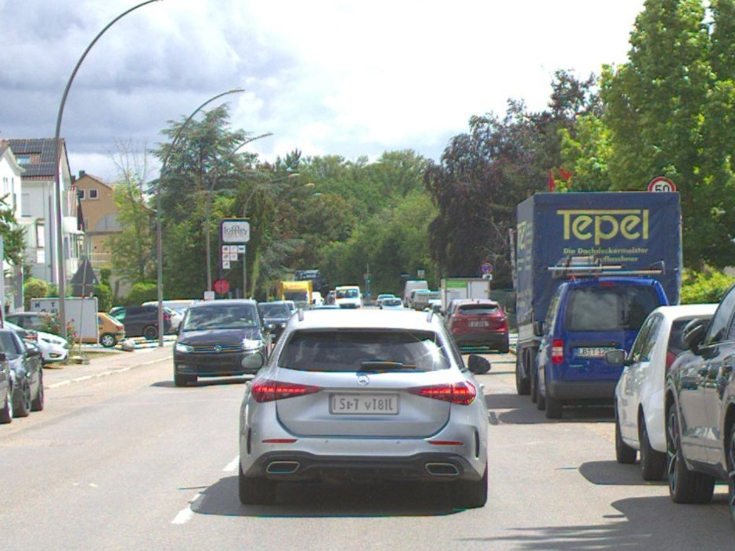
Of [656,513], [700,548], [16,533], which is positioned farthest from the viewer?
[656,513]

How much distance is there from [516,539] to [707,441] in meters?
2.65

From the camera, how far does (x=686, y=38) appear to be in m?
59.3

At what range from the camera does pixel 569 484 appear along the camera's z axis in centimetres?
2217

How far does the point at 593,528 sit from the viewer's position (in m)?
18.0

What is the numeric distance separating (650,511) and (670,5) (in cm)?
4092

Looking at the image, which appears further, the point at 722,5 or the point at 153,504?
the point at 722,5

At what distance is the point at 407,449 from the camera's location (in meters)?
18.2

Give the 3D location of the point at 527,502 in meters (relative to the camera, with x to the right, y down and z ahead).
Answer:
(1.20, 1.69, 20.06)

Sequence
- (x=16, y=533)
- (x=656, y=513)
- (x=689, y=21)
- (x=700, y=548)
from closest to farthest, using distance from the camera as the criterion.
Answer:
(x=700, y=548) < (x=16, y=533) < (x=656, y=513) < (x=689, y=21)

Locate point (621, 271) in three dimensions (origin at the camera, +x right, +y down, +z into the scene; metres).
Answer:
(3.25, -0.06, 34.24)

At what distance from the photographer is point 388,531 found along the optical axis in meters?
17.7

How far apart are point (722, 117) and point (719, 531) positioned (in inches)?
1732

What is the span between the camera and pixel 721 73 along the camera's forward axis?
59.1 metres

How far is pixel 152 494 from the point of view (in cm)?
2069

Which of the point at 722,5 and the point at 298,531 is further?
the point at 722,5

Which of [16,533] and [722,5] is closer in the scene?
[16,533]

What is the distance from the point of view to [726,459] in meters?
18.5

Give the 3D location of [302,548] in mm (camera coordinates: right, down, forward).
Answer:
(-400, 1660, 16413)

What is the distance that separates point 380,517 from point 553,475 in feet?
15.6

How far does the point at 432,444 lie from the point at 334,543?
1684 millimetres

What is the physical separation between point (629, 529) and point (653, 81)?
42.6 meters

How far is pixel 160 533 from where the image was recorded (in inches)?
688
